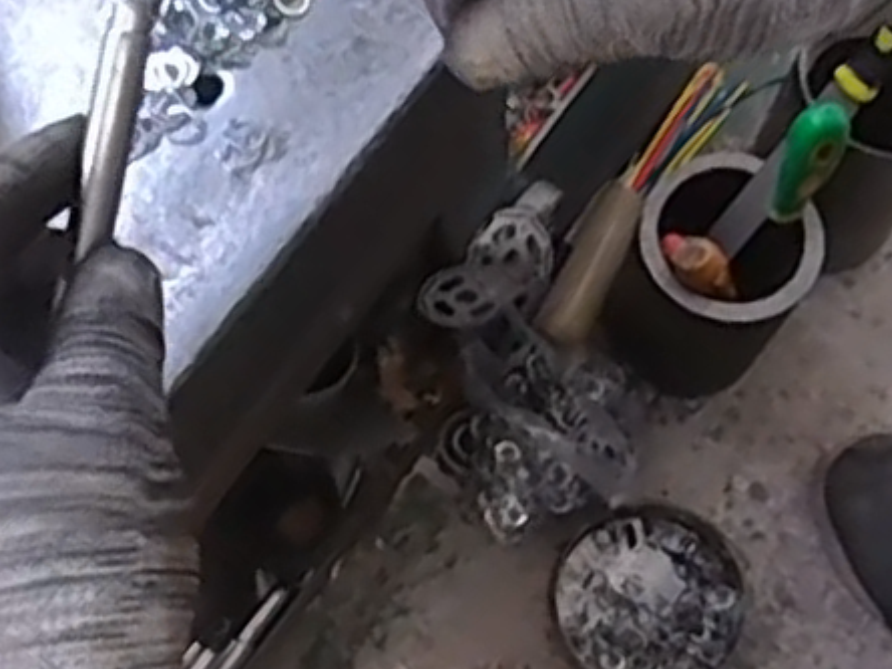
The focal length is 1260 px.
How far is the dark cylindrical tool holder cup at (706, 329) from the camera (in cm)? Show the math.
Edges: (761, 160), (609, 351)
True size ≈ 15.9 cm
Size in pixels = √((761 - 609)² + (351 - 160)²) = 244 px
Distance = focal length × true size / size in pixels = 1260 × 15.9 / 244 = 82.1 cm
